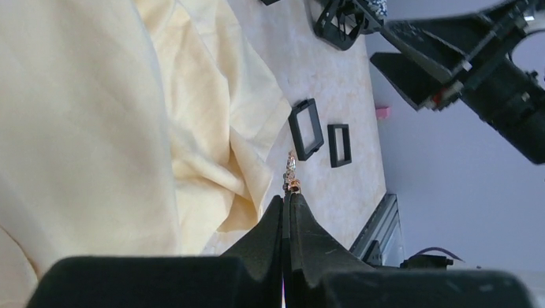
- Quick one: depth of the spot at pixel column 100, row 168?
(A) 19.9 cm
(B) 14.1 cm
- A
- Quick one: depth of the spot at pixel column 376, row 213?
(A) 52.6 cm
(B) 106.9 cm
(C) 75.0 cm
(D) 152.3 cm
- C
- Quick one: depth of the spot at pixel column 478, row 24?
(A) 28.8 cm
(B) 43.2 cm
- A
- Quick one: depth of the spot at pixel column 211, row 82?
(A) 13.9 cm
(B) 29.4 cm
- B
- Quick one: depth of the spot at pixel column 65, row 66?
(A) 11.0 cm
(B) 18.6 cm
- B
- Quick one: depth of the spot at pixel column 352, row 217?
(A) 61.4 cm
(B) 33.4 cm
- A
